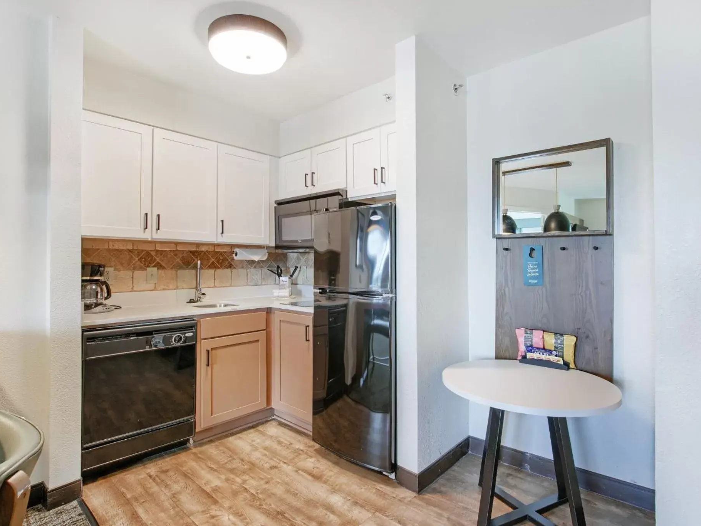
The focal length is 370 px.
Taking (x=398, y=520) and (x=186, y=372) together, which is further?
(x=186, y=372)

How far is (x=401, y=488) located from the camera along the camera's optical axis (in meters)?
1.99

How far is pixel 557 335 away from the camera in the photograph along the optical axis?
206 cm

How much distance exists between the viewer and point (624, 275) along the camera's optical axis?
6.20 feet

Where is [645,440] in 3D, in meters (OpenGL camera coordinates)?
(1.48, -0.89, -1.82)

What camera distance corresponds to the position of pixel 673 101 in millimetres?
1142

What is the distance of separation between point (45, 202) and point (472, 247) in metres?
2.45

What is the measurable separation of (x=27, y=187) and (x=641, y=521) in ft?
11.2

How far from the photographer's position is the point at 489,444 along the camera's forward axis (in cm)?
160

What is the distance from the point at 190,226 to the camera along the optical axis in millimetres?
2788

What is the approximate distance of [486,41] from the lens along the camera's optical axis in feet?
6.73

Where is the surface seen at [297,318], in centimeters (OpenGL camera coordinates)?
(-39, -40, -266)

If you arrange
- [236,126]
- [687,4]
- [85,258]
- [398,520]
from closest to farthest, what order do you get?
[687,4], [398,520], [85,258], [236,126]

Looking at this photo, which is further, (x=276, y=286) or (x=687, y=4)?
(x=276, y=286)

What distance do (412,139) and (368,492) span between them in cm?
194

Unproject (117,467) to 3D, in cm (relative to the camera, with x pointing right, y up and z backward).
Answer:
(-138, -121, -217)

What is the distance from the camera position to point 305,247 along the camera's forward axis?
3.13 metres

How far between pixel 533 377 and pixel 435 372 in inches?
21.3

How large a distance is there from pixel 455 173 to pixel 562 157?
0.60 metres

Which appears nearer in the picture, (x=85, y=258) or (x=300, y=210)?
(x=85, y=258)

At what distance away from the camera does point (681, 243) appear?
1120 mm

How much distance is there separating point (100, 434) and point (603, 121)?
3.26 m

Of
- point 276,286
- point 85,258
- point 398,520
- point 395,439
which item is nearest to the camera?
point 398,520
